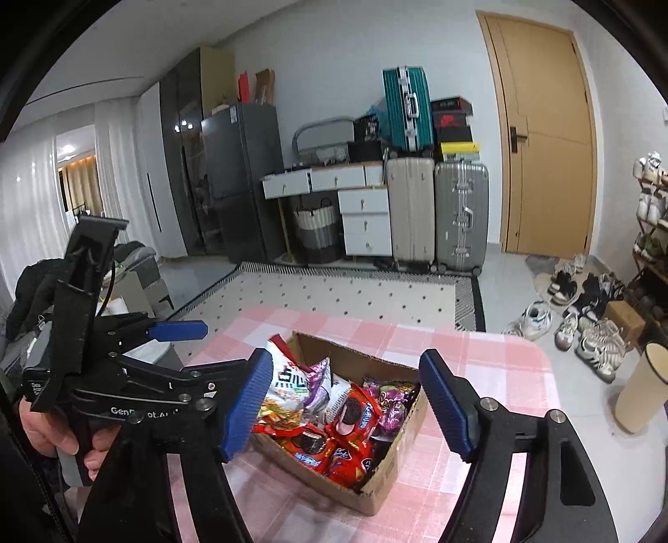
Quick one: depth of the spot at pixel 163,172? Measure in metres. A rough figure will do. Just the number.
2.12
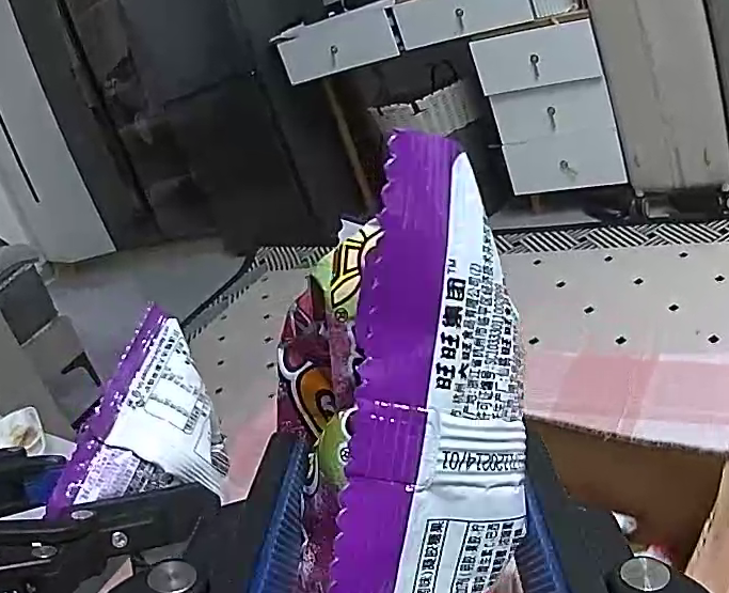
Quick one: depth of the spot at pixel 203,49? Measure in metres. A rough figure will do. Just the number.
2.10
